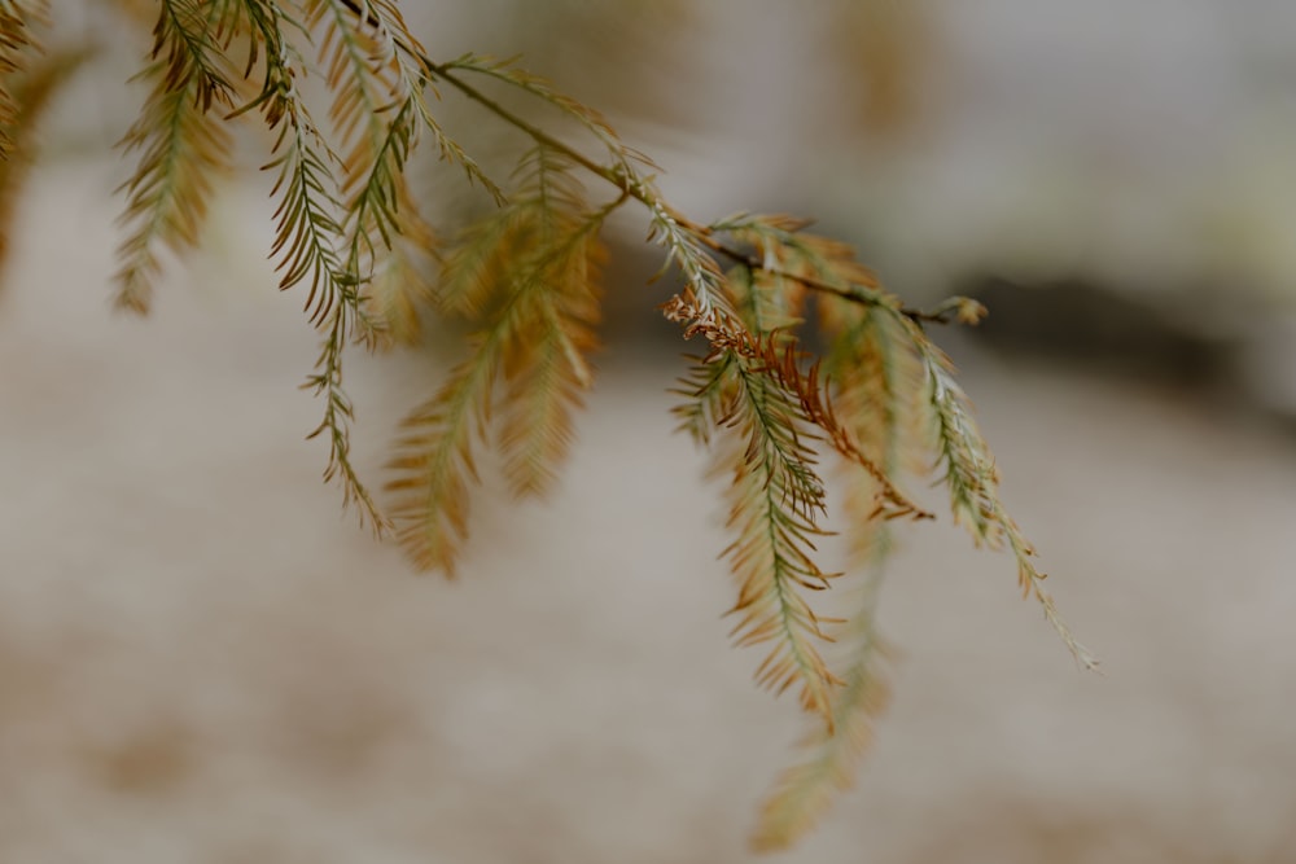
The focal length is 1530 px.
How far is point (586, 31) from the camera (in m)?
0.43
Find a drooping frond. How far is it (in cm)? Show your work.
Position in the image: (871, 542)
Opposite edges: (801, 837), (883, 312)
Apparent size = √((883 - 801)² + (837 - 312)²) = 531 px
Real size ≈ 10.6 cm
Depth = focal length × real size / apparent size = 1530 × 10.6 / 531 = 30.5 cm
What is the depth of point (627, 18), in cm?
42.3
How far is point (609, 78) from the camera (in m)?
0.43
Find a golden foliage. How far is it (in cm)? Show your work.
Position in the image: (513, 351)
Opposite edges: (432, 565), (568, 161)
Apparent size = √((568 - 432)² + (565 - 161)²) = 426 px
Real size ≈ 7.9 cm
Depth = focal length × real size / apparent size = 1530 × 7.9 / 426 = 28.4 cm
